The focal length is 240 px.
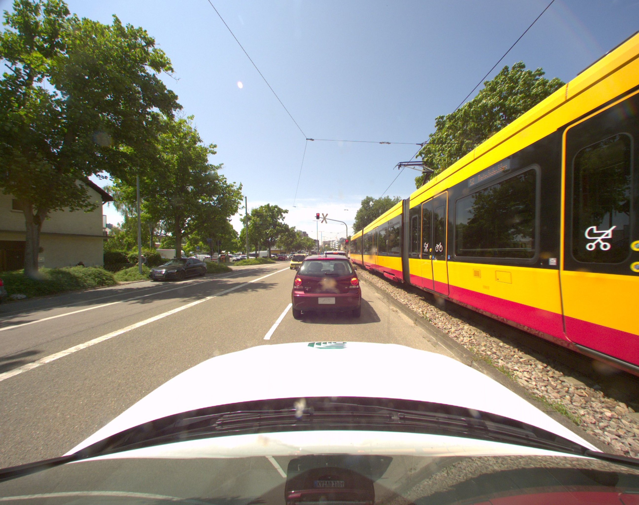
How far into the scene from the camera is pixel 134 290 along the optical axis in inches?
473

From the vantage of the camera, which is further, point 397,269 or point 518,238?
point 397,269

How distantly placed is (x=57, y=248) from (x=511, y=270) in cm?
2596

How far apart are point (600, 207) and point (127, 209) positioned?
110ft

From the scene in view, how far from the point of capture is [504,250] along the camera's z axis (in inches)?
140

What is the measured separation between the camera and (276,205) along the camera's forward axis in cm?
5037

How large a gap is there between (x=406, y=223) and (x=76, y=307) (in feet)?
36.6

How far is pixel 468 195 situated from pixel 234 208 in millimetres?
22999

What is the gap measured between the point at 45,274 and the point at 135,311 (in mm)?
8647

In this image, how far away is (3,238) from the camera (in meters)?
14.7

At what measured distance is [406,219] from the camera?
7992 mm

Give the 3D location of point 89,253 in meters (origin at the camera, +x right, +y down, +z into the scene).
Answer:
(-18.91, 0.16, 19.26)

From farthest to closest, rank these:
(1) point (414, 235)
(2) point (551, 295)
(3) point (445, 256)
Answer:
1. (1) point (414, 235)
2. (3) point (445, 256)
3. (2) point (551, 295)

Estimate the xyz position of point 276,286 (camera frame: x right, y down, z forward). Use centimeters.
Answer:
(-217, 161, 1104)

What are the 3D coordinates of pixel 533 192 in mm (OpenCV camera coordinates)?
(2755, -758, 3148)

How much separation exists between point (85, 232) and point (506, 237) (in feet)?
87.7

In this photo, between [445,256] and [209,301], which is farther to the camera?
[209,301]

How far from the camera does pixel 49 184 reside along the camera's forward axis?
9953mm

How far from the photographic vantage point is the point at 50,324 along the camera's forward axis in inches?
221

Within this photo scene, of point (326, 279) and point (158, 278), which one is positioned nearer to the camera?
point (326, 279)

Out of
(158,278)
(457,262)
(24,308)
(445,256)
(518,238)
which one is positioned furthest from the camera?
(158,278)

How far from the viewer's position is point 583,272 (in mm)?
2446

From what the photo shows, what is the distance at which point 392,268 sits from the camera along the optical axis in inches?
400
